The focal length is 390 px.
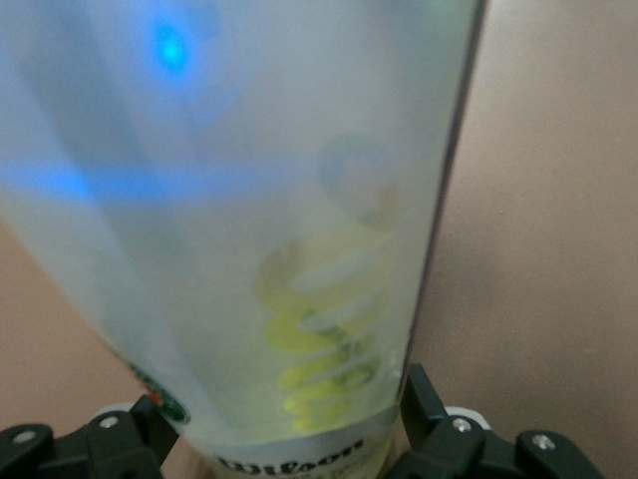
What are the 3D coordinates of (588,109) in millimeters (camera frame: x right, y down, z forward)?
(256, -129, 367)

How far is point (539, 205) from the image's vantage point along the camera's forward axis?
273mm

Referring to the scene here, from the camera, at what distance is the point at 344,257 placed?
0.076 meters

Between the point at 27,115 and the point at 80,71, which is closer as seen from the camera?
the point at 80,71

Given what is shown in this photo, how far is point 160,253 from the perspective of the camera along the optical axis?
0.068m

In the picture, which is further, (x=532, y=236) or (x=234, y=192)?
(x=532, y=236)

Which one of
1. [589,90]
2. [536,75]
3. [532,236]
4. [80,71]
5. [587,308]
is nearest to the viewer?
[80,71]

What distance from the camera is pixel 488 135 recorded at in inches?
13.45

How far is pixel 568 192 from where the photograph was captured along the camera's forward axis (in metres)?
0.282

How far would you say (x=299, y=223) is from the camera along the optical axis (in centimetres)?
7.6

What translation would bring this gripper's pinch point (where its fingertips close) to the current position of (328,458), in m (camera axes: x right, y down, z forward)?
(0.012, -0.016, -0.081)

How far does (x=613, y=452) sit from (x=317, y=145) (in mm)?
179

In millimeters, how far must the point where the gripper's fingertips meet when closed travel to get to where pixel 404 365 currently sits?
52

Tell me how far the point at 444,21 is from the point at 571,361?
0.169 meters

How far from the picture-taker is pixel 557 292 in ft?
0.722

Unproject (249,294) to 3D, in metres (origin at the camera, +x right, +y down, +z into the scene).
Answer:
(-0.013, 0.009, 0.070)

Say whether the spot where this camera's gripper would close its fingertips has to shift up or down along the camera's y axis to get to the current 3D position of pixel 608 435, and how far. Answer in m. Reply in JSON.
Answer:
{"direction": "down", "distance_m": 0.021}

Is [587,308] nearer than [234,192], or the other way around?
[234,192]

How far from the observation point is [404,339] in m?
0.203

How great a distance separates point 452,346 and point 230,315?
16.0 centimetres

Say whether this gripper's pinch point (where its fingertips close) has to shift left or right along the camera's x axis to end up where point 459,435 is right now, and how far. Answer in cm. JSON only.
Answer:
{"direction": "right", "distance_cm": 4.7}

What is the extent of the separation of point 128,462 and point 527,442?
0.322 ft

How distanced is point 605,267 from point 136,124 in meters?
0.264

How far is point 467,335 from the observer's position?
0.204 meters

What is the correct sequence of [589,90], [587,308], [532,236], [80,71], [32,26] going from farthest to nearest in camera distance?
[589,90], [532,236], [587,308], [32,26], [80,71]

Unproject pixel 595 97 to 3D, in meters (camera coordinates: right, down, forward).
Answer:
(0.274, -0.146, 0.383)

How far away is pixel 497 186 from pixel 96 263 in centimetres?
28.5
